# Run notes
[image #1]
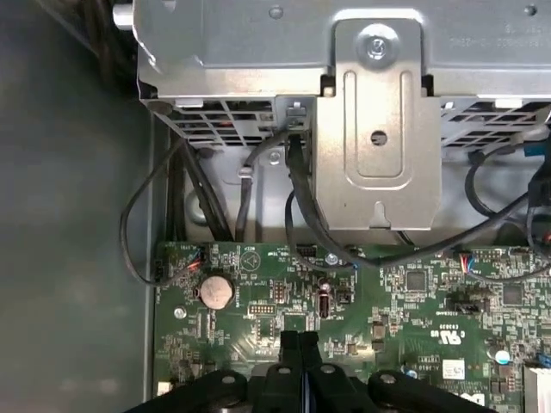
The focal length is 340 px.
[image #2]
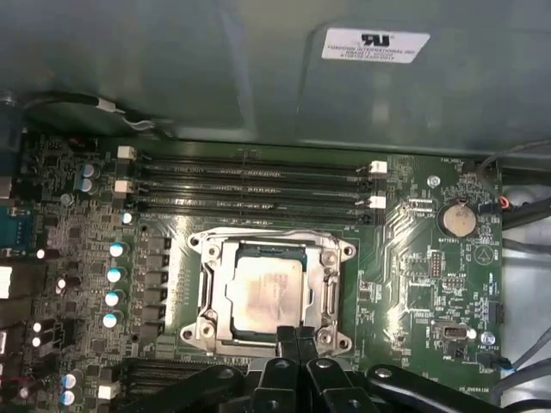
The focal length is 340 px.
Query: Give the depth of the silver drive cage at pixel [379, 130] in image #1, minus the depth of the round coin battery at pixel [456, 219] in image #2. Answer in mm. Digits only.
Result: -73
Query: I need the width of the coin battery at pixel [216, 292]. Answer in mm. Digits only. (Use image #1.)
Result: 20
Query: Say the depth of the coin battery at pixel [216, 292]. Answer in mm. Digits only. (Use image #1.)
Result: 208
